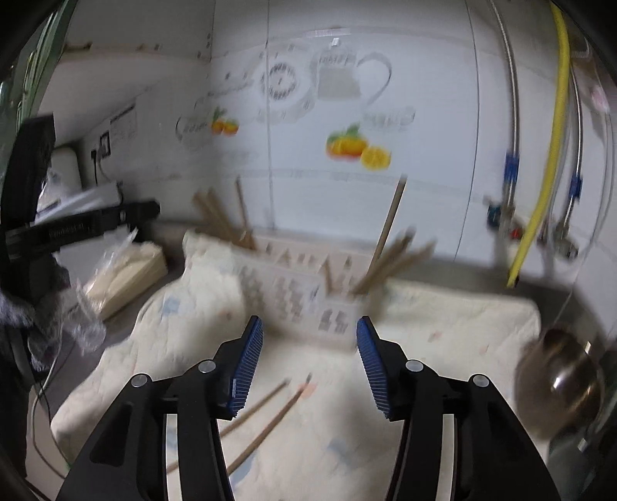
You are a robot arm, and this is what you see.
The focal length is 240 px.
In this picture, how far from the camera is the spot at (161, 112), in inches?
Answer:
15.1
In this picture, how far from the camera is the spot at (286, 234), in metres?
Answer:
0.435
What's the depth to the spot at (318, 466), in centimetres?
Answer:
18.6
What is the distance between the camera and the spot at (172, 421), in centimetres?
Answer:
21.6
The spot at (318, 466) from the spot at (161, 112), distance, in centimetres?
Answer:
68.9
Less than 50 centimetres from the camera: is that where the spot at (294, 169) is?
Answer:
Yes.
